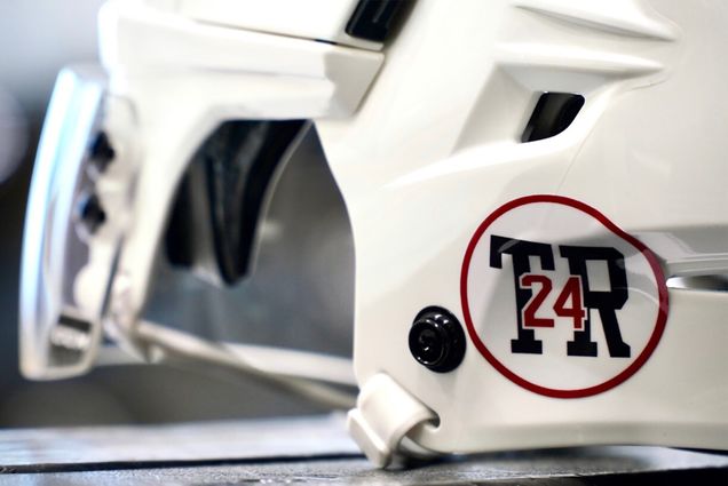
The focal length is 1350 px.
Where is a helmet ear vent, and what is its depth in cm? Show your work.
Pixel: (552, 116)
Edges: (521, 141), (580, 95)
Size in the image = √((580 − 521)² + (141 − 95)²) = 75 px
Physical size ≈ 1.9 cm
Depth = focal length × physical size ÷ size in the image = 1350 × 1.9 ÷ 75 = 34.2 cm
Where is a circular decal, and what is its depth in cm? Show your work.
Pixel: (561, 296)
Edges: (476, 232), (646, 360)
Size in the image = √((646 − 476)² + (360 − 232)²) = 213 px
Physical size ≈ 5.0 cm
Depth = focal length × physical size ÷ size in the image = 1350 × 5.0 ÷ 213 = 31.7 cm
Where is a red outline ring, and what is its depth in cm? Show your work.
Pixel: (609, 226)
Edges: (472, 238), (650, 355)
Size in the image = √((650 − 472)² + (355 − 238)²) = 213 px
Physical size ≈ 5.0 cm
Depth = focal length × physical size ÷ size in the image = 1350 × 5.0 ÷ 213 = 31.7 cm
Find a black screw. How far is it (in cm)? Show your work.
Pixel: (437, 340)
Edges: (427, 308), (446, 372)
Size in the image = √((446 − 427)² + (372 − 308)²) = 67 px
Physical size ≈ 1.6 cm
Depth = focal length × physical size ÷ size in the image = 1350 × 1.6 ÷ 67 = 32.2 cm
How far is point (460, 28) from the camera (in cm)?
33.4
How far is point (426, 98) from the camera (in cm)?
33.6
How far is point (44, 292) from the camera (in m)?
0.436
